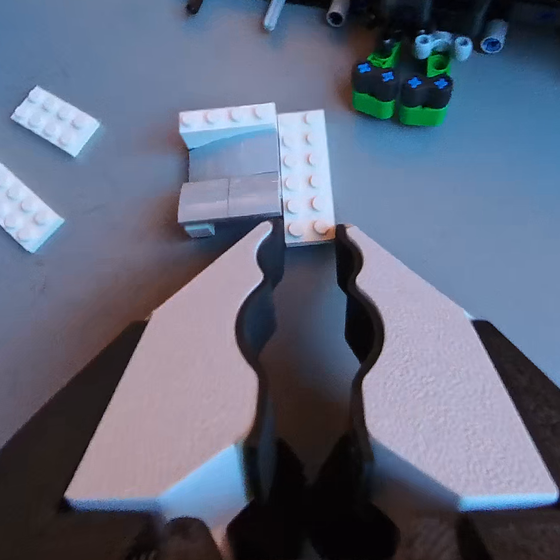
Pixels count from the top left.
| the spot at [402, 134] camera range | 0.160m. |
| distance from camera to the spot at [190, 204] | 0.151m. |
| the spot at [103, 260] observed depth | 0.170m. |
| the spot at [12, 479] or the spot at [410, 287] nearer camera | The spot at [12, 479]. |
| the spot at [156, 72] depth (from camera) | 0.187m. |
| the spot at [387, 50] range from camera | 0.152m. |
| Euclidean the spot at [156, 72]–the spot at [387, 50] | 0.090m. |
